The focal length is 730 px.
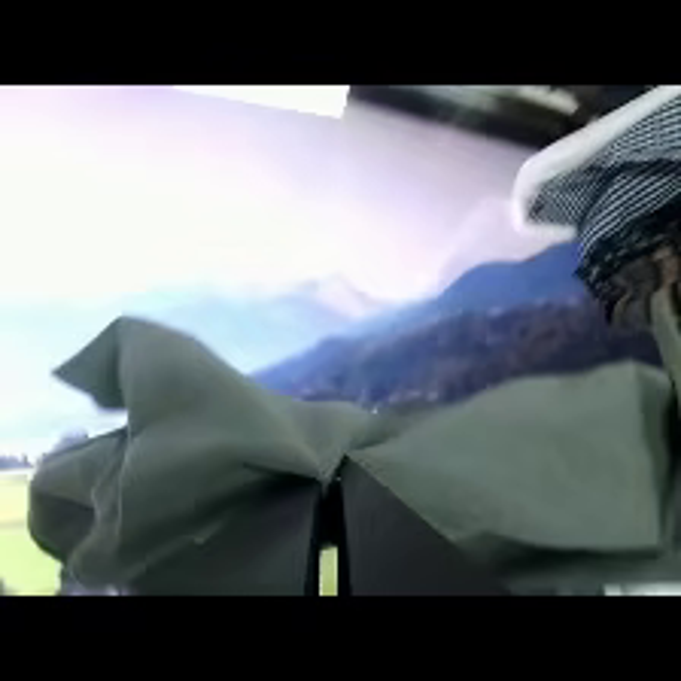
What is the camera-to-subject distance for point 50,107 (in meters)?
0.645

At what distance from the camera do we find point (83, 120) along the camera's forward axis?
0.658 meters

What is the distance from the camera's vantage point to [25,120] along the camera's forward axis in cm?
62.8
